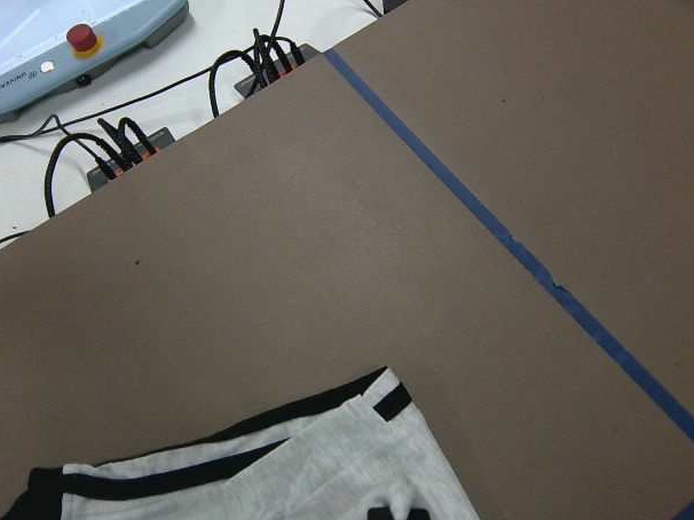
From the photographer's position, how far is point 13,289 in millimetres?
385

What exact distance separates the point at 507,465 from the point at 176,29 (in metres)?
0.60

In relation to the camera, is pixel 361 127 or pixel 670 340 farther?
pixel 361 127

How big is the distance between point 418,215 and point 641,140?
0.548ft

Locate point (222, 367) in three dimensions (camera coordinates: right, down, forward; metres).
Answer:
(-0.079, 0.068, 0.338)

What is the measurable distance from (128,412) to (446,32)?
1.231 ft

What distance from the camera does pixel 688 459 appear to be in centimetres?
28.1

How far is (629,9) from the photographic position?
42.4 centimetres

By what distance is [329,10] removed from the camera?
0.62 m

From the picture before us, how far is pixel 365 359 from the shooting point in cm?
32.9

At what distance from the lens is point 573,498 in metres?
0.28

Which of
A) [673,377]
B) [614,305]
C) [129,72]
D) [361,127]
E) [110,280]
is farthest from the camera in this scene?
[129,72]

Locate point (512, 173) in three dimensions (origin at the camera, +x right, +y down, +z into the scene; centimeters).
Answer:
(11.7, -6.1, 37.2)

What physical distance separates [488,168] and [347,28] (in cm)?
32.1

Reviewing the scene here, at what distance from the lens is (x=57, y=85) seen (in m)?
0.59

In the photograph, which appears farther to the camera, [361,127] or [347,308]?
[361,127]

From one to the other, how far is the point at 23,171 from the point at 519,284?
527 millimetres

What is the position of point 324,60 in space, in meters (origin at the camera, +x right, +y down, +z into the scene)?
(-0.019, -0.168, 0.444)

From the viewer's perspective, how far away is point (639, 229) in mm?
341

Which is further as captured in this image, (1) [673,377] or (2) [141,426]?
(2) [141,426]

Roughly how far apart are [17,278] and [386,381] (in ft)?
0.92

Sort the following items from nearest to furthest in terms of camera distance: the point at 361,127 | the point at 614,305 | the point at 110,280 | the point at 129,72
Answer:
the point at 614,305 → the point at 110,280 → the point at 361,127 → the point at 129,72

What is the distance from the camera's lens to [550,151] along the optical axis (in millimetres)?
376
